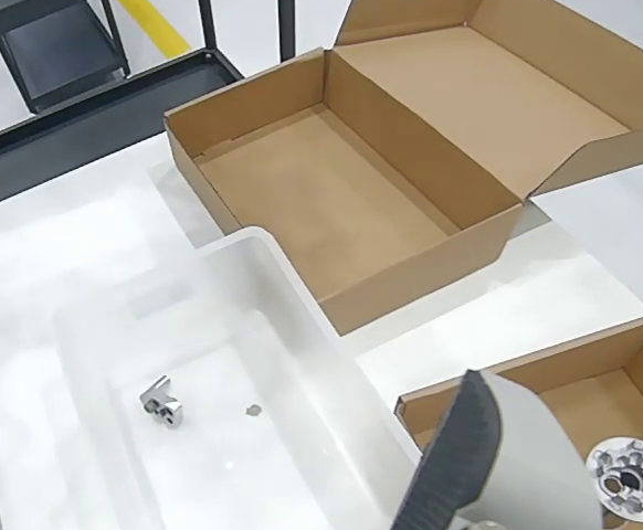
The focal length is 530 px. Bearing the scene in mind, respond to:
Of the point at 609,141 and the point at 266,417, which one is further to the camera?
the point at 609,141

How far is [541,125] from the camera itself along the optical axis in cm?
59.8

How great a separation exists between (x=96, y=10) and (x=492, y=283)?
1.929 m

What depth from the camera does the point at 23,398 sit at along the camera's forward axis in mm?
441

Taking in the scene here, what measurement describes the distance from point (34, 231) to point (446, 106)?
46.7 cm

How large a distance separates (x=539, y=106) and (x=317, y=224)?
10.36 inches

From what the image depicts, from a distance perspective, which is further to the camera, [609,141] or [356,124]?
[356,124]

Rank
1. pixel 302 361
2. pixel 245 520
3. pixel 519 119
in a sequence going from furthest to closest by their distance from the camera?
pixel 519 119, pixel 302 361, pixel 245 520

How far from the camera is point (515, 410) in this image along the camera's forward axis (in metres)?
0.093

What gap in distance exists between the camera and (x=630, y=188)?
56.88 inches

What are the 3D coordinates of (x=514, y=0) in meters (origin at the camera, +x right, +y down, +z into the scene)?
(0.220, -0.302, 0.708)

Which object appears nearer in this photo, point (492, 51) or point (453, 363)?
point (453, 363)

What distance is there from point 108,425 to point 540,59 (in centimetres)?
62.2

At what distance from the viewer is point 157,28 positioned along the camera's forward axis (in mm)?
2018

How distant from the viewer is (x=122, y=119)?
95.8cm

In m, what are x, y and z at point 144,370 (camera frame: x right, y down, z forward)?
(-0.161, 0.099, 0.463)

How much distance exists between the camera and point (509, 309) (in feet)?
1.671

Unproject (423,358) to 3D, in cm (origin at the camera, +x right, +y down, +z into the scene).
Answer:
(8.7, 8.5, 47.7)

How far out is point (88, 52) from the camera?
1.722 m

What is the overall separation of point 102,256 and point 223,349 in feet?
0.611

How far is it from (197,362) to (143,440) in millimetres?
85

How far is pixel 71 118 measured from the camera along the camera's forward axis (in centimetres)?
96.4

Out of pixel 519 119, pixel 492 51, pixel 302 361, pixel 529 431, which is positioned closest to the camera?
pixel 529 431
